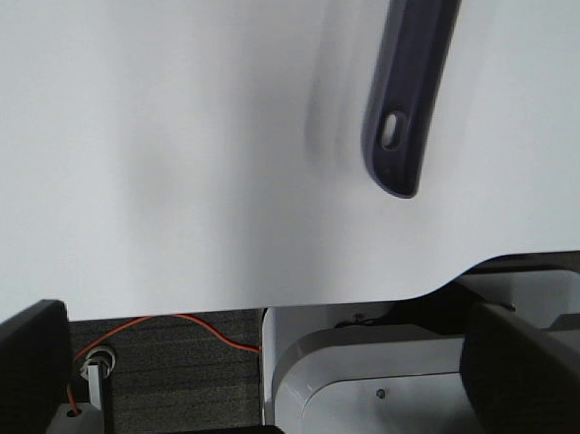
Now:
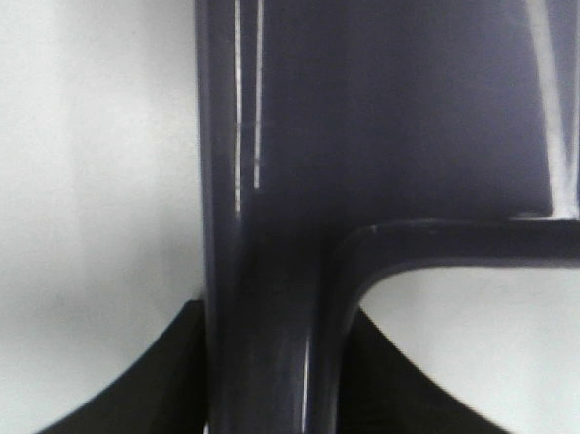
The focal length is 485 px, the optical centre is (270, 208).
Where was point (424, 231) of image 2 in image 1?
out of view
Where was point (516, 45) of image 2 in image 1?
out of view
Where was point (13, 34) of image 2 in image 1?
out of view
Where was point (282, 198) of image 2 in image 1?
out of view
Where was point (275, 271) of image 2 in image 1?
out of view
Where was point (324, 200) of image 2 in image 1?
out of view
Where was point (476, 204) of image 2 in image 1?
out of view
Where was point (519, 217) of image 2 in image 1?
out of view
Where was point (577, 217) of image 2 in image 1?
out of view
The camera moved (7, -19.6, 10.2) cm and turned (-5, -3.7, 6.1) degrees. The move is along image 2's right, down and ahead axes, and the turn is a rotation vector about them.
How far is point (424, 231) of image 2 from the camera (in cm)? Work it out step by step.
Match in image 1: out of view, so can't triangulate
Depth ≈ 12.4 cm
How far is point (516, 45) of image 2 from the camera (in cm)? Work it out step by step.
Match in image 1: out of view, so can't triangulate
Depth ≈ 11.2 cm
